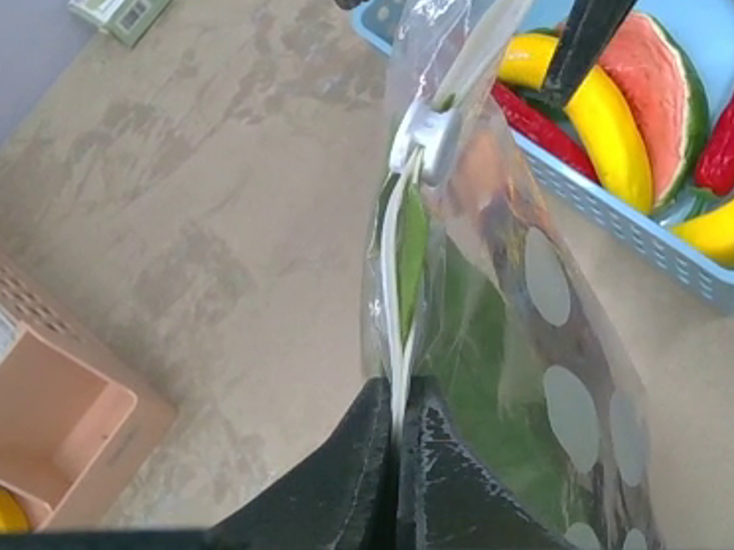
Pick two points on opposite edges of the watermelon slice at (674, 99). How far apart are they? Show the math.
True size ≈ 4.3 cm
Edge pixels: (632, 115), (704, 88)
Size in pixels = √((704 − 632)² + (115 − 88)²) = 77 px
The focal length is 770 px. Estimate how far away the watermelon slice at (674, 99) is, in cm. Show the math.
Depth = focal length × true size ÷ size in pixels = 770 × 4.3 ÷ 77 = 43.0 cm
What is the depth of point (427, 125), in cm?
15.2
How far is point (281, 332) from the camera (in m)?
0.504
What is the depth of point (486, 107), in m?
0.202
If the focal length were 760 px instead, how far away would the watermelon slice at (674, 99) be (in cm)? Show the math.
Depth = focal length × true size ÷ size in pixels = 760 × 4.3 ÷ 77 = 42.4 cm
